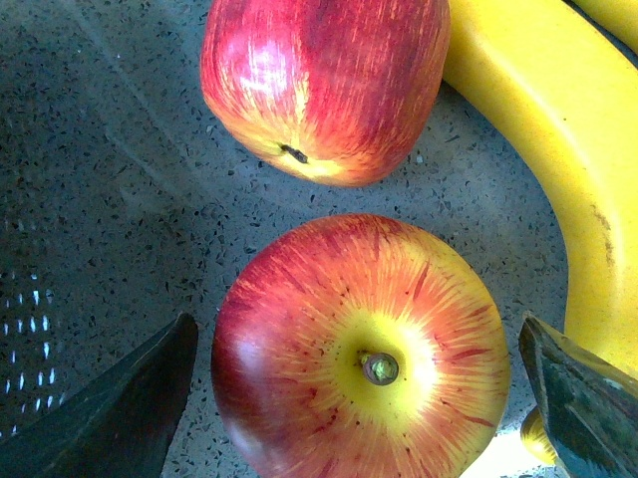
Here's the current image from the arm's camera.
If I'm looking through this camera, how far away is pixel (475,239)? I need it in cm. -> It's roughly 15.8 centimetres from the lens.
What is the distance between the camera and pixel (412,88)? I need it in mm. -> It's about 99 millimetres away.
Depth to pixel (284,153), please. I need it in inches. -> The depth is 5.0 inches.
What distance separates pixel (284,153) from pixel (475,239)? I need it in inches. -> 3.3 inches or so.
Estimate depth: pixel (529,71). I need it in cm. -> Looks like 12.7 centimetres.
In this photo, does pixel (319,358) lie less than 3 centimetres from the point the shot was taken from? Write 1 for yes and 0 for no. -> 0
